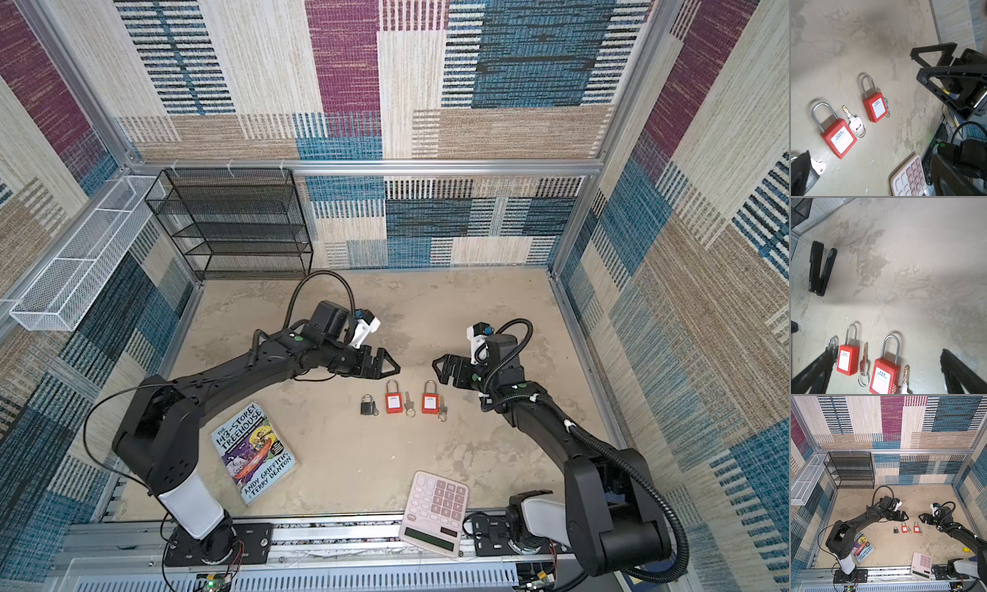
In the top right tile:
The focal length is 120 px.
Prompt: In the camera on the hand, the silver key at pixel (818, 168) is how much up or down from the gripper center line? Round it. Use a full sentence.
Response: In the tool frame, the up-or-down offset from the tool line to the silver key at pixel (818, 168) is 10cm down.

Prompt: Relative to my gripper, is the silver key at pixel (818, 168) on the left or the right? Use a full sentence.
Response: To grasp the silver key at pixel (818, 168), the jaws have to slide left.

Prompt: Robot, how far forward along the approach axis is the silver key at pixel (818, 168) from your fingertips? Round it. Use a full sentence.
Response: The silver key at pixel (818, 168) lies ahead of the gripper tips, along the gripper axis, by 6cm.

